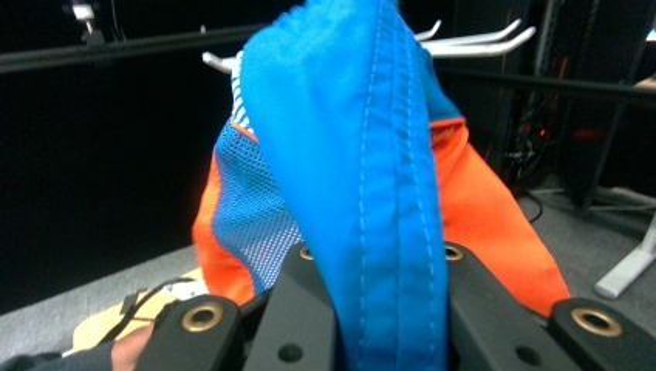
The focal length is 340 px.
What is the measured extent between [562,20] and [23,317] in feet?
8.921

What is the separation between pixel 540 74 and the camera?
5.531 feet

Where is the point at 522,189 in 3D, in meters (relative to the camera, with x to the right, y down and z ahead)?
(1.121, 0.017, 1.915)

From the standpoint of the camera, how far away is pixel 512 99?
62.14 inches

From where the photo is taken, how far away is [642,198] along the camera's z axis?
1733 millimetres

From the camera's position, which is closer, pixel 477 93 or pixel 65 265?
pixel 65 265

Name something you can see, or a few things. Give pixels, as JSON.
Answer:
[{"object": "blue cap", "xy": [364, 155]}]

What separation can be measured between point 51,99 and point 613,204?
99.73 inches

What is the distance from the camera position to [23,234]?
1268 millimetres

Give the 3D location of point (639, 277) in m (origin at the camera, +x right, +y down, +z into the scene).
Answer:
(1.201, 0.350, 1.280)

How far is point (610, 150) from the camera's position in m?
1.800

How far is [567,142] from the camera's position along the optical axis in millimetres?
1783

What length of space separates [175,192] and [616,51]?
1987mm

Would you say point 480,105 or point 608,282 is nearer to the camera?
point 608,282

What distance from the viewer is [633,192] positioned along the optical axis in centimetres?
177.4

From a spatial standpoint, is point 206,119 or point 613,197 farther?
point 613,197

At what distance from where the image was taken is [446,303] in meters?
0.065

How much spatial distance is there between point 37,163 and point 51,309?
2.058 feet
